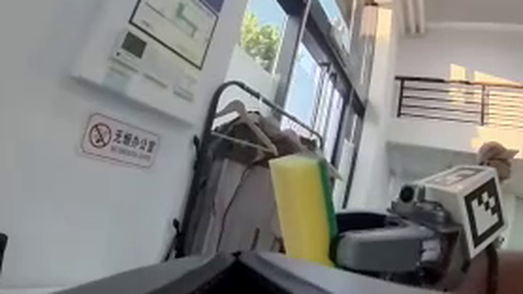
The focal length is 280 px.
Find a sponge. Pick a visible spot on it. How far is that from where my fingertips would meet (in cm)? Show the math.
Where the fingertips would meet: pixel (257, 238), depth ≈ 11.0 cm
Sponge: pixel (300, 206), depth ≈ 21.0 cm
Ahead = object depth - fingertip depth = 21.0 - 11.0 = 10.0 cm
Right of the fingertips ≈ 4.0 cm
Down from the fingertips ≈ 2.3 cm
Total distance = √(ahead² + right² + down²) = √(10.0² + 4.0² + 2.3²) = 11.0 cm
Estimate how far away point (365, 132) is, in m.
4.223
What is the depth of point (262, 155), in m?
1.088
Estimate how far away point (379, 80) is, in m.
4.399
